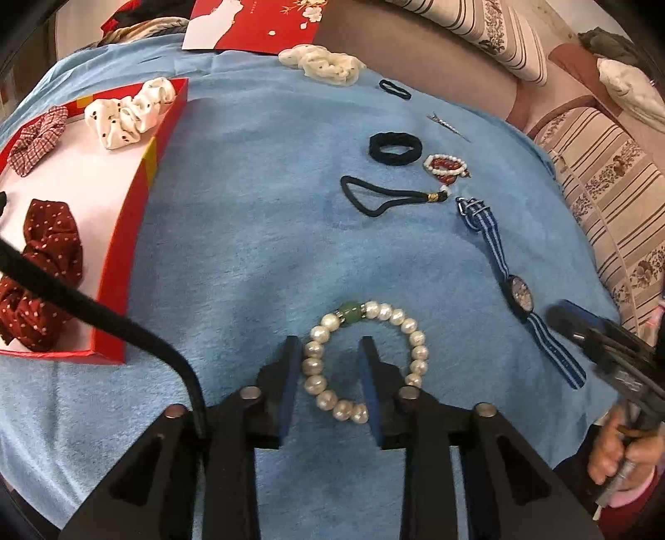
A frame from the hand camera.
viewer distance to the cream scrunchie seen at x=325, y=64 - 0.264m
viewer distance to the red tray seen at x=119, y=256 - 0.094m
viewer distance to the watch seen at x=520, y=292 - 0.187m
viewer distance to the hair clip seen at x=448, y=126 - 0.324m
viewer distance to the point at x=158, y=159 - 0.141m
